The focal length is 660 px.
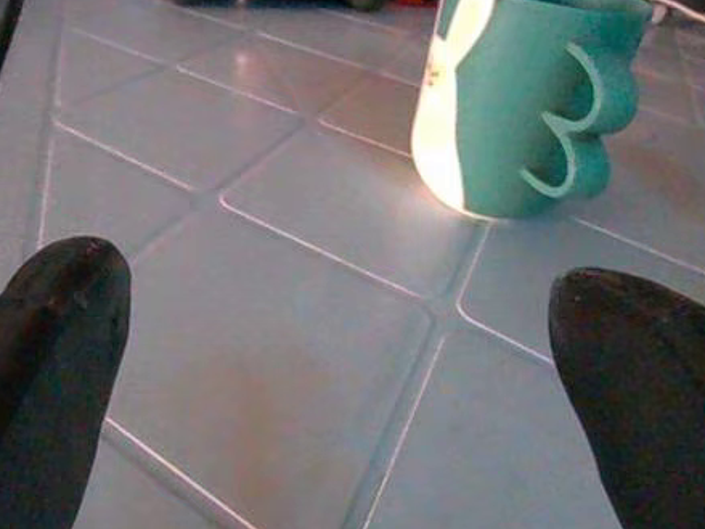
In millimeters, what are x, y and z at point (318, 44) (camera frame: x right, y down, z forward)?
(-24, -153, 448)

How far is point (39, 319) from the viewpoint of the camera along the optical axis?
0.232 ft

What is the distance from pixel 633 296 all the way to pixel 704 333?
11 mm

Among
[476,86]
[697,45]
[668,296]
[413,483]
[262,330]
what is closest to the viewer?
[668,296]

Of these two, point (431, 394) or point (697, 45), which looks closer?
point (431, 394)

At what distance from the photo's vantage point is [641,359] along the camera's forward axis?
8.2cm

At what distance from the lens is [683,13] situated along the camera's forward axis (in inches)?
30.47

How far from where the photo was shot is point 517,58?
0.769ft

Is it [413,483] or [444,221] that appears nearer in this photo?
[413,483]

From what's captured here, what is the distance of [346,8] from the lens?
54.6cm

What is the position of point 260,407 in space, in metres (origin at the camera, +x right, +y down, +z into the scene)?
(-0.025, 0.039, 0.178)

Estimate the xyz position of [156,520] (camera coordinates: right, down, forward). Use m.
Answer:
(-0.044, 0.057, 0.145)

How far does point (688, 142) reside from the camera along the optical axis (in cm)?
41.3

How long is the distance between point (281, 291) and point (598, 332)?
0.14 m

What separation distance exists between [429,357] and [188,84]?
0.23 metres

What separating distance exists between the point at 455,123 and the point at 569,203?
8.5cm

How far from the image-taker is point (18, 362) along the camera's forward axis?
0.07 metres

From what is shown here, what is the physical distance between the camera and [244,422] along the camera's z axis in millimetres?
172

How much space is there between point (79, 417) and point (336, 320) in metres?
0.14

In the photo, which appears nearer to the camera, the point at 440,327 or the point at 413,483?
the point at 413,483

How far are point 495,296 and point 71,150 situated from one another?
7.35 inches

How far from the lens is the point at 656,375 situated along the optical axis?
0.08 meters

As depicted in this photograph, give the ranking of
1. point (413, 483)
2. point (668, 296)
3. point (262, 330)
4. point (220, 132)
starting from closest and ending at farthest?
point (668, 296)
point (413, 483)
point (262, 330)
point (220, 132)
